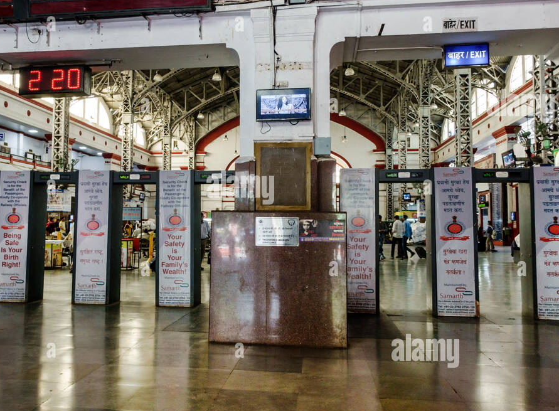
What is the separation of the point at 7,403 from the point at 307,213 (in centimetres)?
345

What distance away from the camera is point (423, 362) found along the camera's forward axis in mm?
4718

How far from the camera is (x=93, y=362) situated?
4.34 m

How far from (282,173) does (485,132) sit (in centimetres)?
2014

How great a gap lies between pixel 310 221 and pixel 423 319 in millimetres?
2889

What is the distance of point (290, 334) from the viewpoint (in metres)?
5.23

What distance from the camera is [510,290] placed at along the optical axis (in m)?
10.0

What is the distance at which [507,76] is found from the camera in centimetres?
2181

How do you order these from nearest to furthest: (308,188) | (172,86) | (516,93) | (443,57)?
(308,188)
(443,57)
(516,93)
(172,86)

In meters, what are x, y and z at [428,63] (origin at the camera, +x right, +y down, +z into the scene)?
(6.83, -6.57, 22.09)

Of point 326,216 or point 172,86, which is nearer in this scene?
point 326,216

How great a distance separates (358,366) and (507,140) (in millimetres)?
19760

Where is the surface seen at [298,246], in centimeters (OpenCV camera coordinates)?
(21, 47, 530)

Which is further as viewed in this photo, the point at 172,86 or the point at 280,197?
the point at 172,86

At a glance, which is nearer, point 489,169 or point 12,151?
point 489,169

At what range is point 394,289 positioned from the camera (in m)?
10.2

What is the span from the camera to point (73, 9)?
22.0ft

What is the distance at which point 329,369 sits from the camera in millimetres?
4378

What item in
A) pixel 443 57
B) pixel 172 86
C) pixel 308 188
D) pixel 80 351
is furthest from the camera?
pixel 172 86

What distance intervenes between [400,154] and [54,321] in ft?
83.3

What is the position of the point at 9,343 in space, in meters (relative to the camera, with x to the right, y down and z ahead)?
(-3.12, 1.59, 4.98)

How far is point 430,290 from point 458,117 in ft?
40.5

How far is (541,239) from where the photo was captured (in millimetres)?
7317
